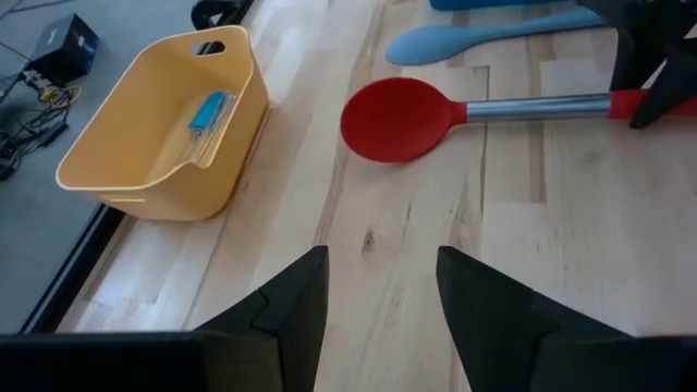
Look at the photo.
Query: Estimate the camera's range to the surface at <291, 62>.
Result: 0.440 meters
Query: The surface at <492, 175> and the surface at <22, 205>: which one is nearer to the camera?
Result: The surface at <492, 175>
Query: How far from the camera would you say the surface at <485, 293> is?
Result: 0.075 meters
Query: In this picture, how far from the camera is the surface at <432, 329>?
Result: 0.233 meters
